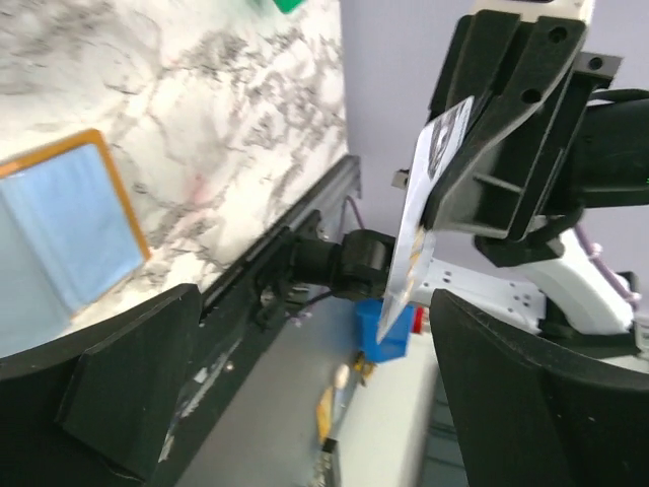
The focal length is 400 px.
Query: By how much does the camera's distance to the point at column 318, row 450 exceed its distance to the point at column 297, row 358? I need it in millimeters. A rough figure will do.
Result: ~167 millimeters
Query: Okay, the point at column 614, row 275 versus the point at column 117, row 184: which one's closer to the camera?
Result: the point at column 117, row 184
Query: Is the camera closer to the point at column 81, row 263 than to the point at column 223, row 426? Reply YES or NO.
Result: YES
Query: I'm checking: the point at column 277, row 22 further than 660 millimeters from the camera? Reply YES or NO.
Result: NO
